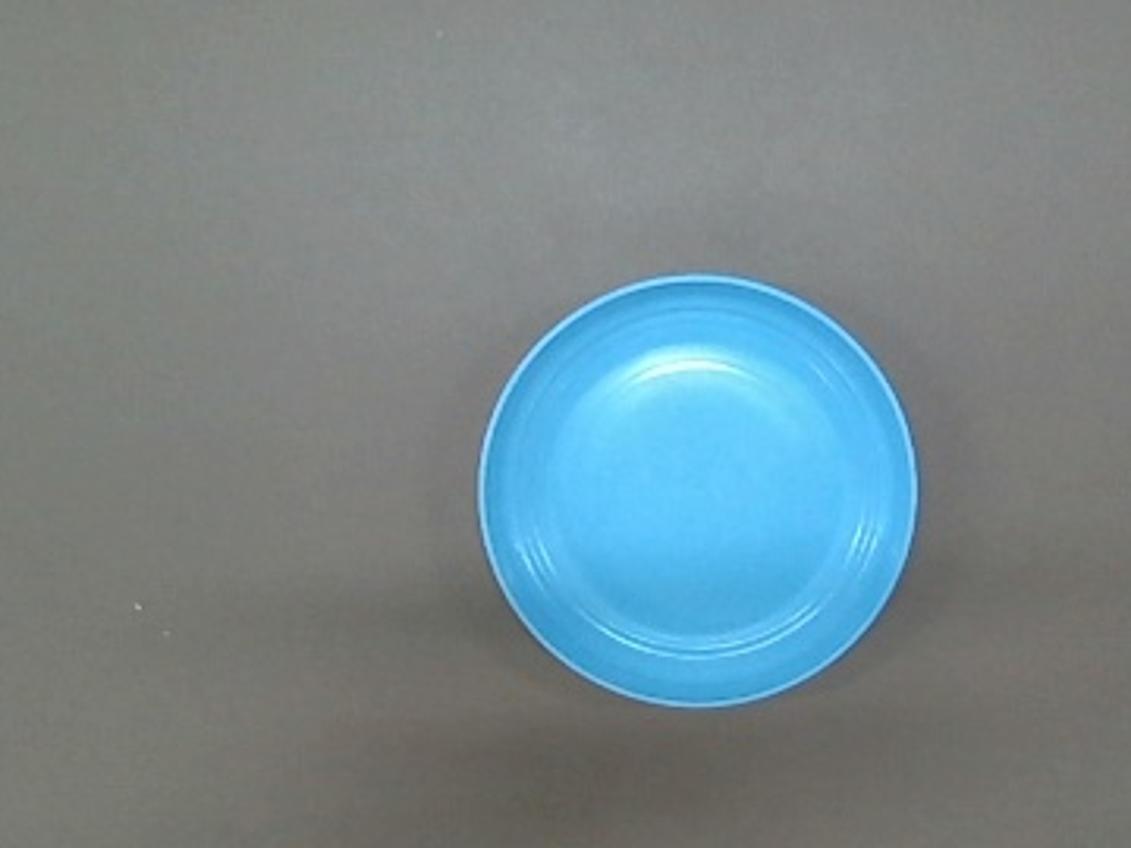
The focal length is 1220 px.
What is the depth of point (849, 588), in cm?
56.2
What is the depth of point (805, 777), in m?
0.593
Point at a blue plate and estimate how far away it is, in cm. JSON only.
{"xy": [702, 491], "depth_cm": 56.4}
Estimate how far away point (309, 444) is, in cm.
56.8
